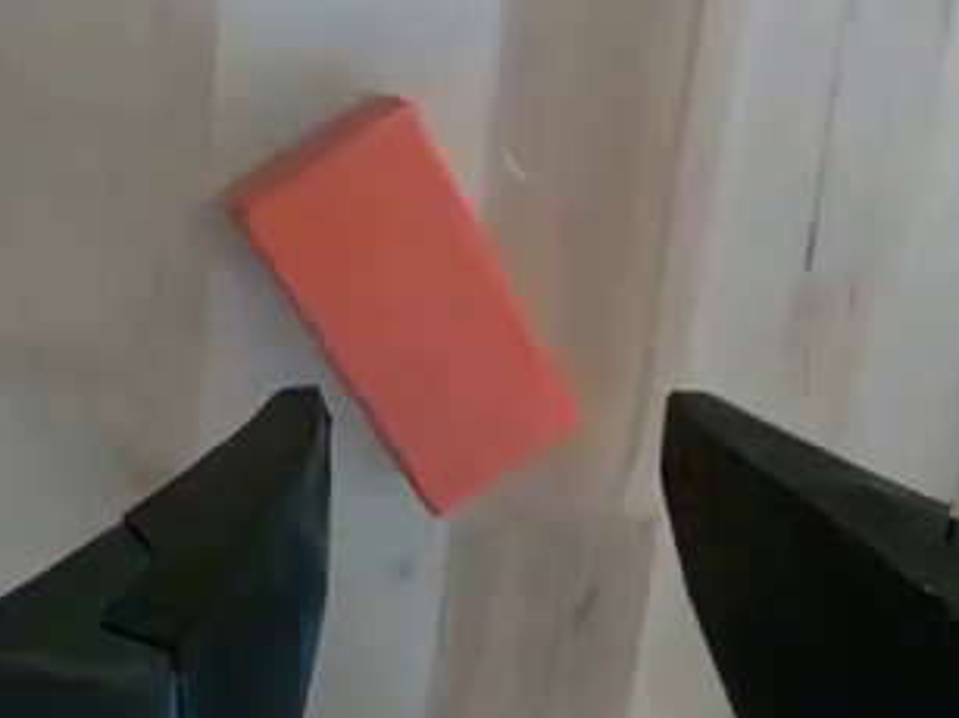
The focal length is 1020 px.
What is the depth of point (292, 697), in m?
0.087
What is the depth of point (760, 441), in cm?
9.4
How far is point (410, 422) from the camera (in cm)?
15.8
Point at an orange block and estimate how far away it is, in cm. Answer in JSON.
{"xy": [360, 226], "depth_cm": 14.7}
